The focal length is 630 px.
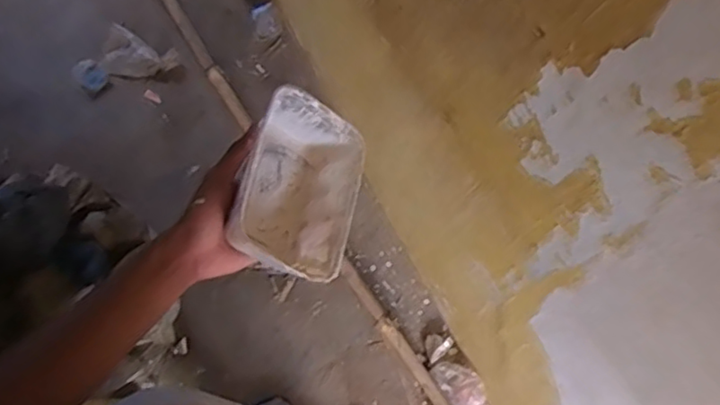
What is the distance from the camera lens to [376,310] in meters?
1.572

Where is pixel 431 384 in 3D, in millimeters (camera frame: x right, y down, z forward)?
(168, 433, 1514)

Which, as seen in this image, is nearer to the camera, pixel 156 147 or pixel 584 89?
pixel 584 89

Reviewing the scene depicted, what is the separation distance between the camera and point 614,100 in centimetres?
66.7

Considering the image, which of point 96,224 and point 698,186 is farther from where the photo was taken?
point 96,224

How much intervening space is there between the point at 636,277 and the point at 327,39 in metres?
0.894

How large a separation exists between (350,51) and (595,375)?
0.779 m

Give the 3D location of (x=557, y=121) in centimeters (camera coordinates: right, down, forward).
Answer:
(23.9, -9.9, 78.0)

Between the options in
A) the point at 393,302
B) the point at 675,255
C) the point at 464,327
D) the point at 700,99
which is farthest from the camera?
the point at 393,302

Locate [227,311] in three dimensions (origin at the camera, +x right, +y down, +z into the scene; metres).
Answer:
(-0.325, 0.266, 1.533)

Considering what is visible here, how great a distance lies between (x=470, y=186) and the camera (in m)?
1.099

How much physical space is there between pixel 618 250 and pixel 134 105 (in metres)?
1.310

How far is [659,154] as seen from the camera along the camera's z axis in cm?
64.0

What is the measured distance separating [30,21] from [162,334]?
0.928 metres

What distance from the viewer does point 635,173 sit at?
0.688 metres

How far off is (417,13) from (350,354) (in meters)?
0.857

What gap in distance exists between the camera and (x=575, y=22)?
26.18 inches

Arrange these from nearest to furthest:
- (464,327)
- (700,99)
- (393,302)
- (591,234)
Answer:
(700,99) → (591,234) → (464,327) → (393,302)

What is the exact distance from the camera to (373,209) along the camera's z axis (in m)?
1.617

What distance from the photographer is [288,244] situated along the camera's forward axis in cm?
62.1

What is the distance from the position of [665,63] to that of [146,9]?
148.5 centimetres

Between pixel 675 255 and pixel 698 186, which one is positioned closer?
pixel 698 186

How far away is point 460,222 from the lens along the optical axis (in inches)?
47.11
